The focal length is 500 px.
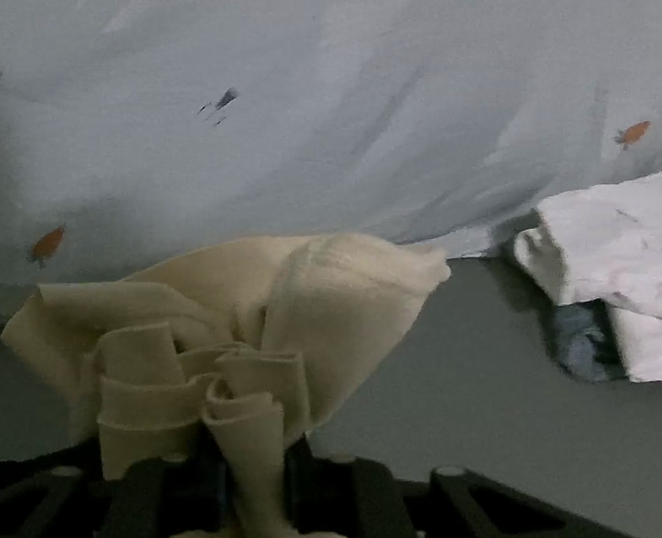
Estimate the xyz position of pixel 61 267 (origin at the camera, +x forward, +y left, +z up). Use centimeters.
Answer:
(58.1, 34.7, 0.7)

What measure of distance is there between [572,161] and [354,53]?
0.330 metres

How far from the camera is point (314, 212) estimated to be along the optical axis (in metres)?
0.599

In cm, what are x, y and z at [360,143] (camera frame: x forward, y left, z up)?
(56.2, -3.6, 14.4)

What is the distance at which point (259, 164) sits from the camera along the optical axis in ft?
1.838

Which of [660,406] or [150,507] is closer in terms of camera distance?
[150,507]

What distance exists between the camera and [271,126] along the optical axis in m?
0.544

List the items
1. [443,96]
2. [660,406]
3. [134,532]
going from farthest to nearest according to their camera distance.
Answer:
[443,96] > [660,406] > [134,532]

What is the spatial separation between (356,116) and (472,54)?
0.530 feet

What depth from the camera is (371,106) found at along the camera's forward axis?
0.545m

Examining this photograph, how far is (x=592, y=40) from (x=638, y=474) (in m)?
0.512

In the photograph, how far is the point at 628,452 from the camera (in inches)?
16.05

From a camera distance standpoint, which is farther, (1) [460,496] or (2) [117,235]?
(2) [117,235]

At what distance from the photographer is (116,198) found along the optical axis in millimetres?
555

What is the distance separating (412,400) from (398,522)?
17.90 inches

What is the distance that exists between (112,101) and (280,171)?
21.2cm

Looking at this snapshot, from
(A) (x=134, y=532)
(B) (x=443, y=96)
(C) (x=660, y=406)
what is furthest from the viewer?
(B) (x=443, y=96)

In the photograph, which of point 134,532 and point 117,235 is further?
point 117,235

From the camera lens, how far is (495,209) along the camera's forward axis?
65.5 cm

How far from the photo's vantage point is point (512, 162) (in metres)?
0.613

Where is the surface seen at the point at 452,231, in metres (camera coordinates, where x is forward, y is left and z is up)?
(0.671, -0.167, 0.052)

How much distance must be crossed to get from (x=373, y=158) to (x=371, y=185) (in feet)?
0.113

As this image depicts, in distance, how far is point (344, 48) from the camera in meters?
0.518
